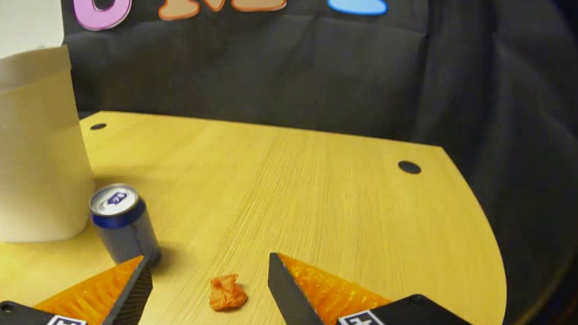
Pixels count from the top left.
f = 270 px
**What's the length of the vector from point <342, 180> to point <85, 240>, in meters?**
Around 0.416 meters, point to point.

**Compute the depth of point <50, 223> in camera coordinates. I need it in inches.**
It's 8.8 inches away.

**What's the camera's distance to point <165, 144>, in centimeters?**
That's 53.1 centimeters.

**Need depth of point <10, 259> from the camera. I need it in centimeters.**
I'd say 17.7 centimeters.

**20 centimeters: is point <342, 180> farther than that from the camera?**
yes

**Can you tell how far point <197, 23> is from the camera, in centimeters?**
About 58.0 centimeters from the camera.

